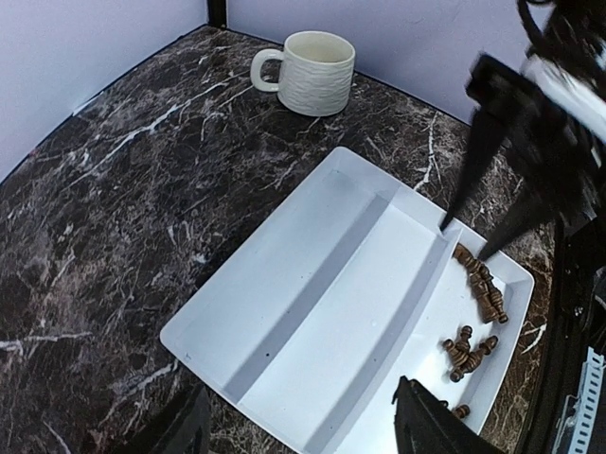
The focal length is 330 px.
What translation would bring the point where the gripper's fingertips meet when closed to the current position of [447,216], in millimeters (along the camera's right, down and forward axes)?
(90, -62, 91)

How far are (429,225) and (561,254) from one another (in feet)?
0.727

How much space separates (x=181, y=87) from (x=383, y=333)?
1.398 ft

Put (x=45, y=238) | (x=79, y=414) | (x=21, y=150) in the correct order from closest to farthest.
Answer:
(x=79, y=414) → (x=45, y=238) → (x=21, y=150)

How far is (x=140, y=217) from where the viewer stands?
1.053 ft

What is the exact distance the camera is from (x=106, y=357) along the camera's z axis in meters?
0.246

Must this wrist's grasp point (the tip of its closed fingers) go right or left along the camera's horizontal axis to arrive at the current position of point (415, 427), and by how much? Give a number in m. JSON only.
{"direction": "right", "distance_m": 0.032}

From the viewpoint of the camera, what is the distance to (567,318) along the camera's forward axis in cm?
29.4

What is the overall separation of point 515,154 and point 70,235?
38.6 centimetres

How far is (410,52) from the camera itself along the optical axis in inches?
18.61

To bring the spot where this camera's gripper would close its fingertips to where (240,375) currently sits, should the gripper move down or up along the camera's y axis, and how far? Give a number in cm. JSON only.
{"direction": "down", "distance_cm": 6.9}

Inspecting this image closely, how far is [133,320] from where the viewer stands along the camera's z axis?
26.7 centimetres

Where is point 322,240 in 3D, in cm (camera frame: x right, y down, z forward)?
(2.7, 1.2, 32.1)

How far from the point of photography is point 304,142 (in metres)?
0.393

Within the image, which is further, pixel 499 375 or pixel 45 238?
pixel 45 238

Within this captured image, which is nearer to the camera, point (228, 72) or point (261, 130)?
point (261, 130)

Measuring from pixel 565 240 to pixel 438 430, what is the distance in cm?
45.2

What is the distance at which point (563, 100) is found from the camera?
6.7 centimetres

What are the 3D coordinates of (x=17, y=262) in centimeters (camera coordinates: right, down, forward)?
(-31.8, 3.9, 27.6)

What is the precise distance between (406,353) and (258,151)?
0.274 metres

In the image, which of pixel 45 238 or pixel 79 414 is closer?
pixel 79 414

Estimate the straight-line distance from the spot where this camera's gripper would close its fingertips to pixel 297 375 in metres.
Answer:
0.177

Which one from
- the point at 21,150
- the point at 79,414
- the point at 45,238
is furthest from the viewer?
the point at 21,150

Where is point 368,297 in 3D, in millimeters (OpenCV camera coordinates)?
(69, 65, 295)

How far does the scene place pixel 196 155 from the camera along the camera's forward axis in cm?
36.9

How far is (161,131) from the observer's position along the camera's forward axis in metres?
0.386

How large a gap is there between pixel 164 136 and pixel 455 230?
36.5 centimetres
